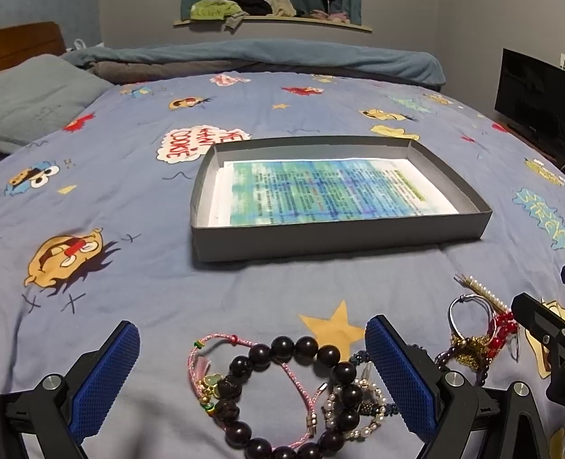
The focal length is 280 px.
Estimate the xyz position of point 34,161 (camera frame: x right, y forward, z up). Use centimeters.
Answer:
(-48.0, 37.7, 14.5)

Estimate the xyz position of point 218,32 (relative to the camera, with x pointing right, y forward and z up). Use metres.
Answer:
(-0.458, 1.792, 1.592)

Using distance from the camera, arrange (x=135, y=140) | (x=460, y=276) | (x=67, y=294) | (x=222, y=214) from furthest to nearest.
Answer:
(x=135, y=140), (x=222, y=214), (x=460, y=276), (x=67, y=294)

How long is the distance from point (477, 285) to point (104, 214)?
0.387 meters

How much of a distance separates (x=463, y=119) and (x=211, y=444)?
38.25 inches

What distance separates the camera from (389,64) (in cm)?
105.7

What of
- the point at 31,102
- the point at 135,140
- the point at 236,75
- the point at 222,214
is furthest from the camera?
the point at 236,75

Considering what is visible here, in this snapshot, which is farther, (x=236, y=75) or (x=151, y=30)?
(x=151, y=30)

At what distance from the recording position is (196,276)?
0.212 meters

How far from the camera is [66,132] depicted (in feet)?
1.581

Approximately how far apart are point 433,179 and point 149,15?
95.06 inches

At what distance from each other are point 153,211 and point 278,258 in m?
0.151

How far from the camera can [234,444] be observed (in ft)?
0.393

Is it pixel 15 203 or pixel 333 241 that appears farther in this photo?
pixel 15 203

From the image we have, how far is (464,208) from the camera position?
0.909 ft

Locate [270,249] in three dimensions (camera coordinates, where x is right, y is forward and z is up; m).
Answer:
(-0.009, 0.220, -0.015)

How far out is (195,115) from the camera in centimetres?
55.1

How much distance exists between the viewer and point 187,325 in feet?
0.569

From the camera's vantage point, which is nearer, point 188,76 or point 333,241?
point 333,241

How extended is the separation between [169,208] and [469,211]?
33.6cm

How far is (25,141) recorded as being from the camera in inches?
17.20

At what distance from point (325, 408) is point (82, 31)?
7.888ft

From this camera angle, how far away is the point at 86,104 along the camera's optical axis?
0.693 metres
